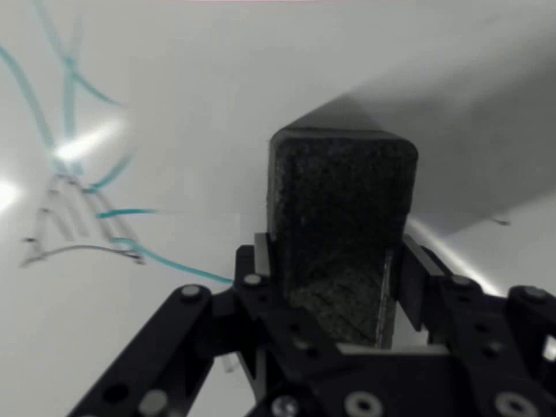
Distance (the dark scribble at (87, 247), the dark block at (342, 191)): 11.4cm
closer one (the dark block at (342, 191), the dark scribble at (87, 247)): the dark block
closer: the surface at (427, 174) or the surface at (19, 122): the surface at (19, 122)
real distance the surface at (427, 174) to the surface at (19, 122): 16.9cm
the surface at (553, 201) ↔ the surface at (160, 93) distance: 17.6cm
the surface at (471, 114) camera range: 16.7cm
